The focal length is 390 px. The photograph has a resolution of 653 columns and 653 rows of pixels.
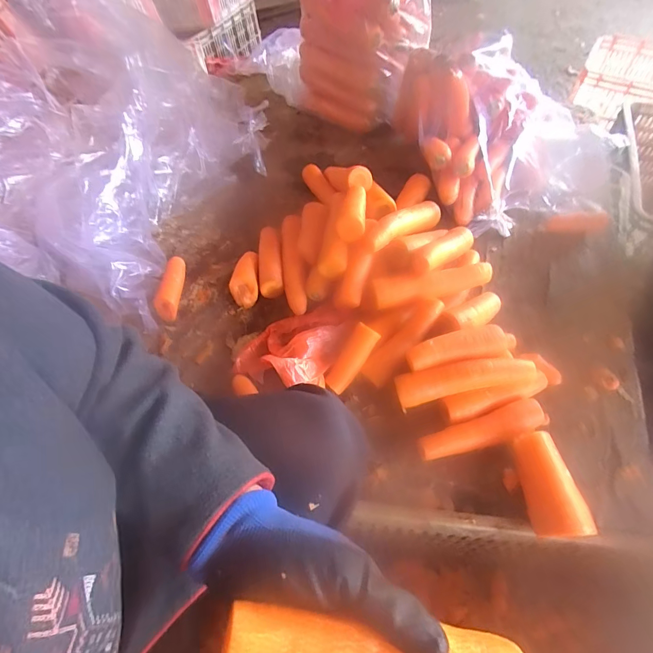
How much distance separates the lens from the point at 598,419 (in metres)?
0.513

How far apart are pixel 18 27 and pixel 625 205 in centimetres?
121.2

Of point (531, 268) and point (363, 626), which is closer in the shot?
point (363, 626)

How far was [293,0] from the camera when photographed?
214.7 cm

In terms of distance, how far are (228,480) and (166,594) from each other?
0.147 m

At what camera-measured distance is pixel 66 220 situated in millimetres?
654

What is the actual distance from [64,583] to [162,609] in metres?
0.172

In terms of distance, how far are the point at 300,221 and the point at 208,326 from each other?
239 mm

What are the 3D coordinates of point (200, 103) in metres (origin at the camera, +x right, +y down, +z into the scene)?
(-0.255, -0.452, 0.789)

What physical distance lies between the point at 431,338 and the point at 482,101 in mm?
521

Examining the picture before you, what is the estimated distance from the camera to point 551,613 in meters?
0.598

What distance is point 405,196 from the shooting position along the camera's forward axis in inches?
29.40

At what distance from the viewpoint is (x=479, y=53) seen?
70.7cm

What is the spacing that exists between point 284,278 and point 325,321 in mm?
102

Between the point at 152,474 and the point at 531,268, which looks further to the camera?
the point at 531,268

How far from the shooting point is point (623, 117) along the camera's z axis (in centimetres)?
102.4

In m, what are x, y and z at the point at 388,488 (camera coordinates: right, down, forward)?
(0.076, 0.200, 0.479)

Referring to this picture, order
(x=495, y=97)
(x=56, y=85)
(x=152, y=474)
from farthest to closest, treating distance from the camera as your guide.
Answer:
(x=56, y=85)
(x=495, y=97)
(x=152, y=474)

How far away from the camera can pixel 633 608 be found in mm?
548

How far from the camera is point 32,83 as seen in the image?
2.157 ft

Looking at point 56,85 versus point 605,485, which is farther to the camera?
point 56,85

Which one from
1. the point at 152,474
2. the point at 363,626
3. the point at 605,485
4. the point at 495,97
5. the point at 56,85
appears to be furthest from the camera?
the point at 56,85

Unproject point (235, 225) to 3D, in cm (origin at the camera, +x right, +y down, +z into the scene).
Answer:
(-17.1, -19.1, 73.3)
